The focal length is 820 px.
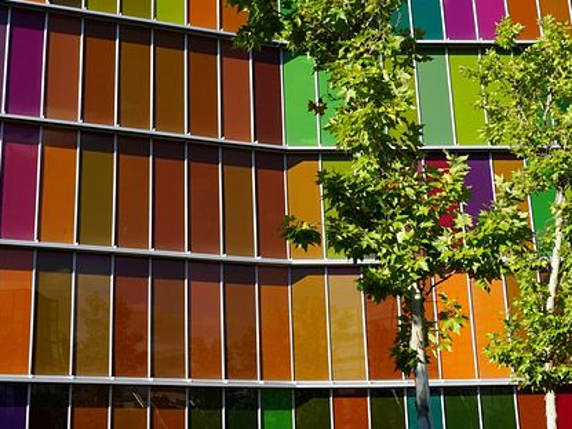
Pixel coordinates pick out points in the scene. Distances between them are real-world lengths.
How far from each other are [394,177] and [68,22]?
22.3 m

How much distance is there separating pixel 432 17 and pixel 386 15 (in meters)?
24.0

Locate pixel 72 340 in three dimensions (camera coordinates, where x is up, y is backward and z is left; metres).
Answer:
(-4.21, -27.30, 7.20)

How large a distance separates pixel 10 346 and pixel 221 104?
1197cm

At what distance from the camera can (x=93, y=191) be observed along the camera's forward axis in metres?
28.6

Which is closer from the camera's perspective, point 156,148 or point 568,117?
point 568,117

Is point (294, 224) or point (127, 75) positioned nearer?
point (294, 224)

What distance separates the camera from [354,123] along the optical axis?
9919mm

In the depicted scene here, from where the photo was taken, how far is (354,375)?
30703 mm

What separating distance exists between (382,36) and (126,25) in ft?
71.1

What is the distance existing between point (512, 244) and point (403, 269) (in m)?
1.67

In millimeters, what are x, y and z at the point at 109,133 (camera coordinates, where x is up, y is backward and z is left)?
(2963, -29198, 6421)

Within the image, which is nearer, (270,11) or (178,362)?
(270,11)

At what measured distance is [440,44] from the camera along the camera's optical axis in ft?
110

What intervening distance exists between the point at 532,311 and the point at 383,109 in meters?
8.82

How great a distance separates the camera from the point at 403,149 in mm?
10263

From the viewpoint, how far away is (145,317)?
2871cm

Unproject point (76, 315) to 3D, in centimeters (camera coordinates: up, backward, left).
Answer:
(-341, -2753, 713)

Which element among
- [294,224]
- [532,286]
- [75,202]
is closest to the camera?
[294,224]

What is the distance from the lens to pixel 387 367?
30600 millimetres

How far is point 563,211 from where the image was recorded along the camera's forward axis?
1806cm

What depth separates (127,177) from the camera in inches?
1155

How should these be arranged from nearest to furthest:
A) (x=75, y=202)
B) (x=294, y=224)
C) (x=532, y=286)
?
(x=294, y=224) < (x=532, y=286) < (x=75, y=202)
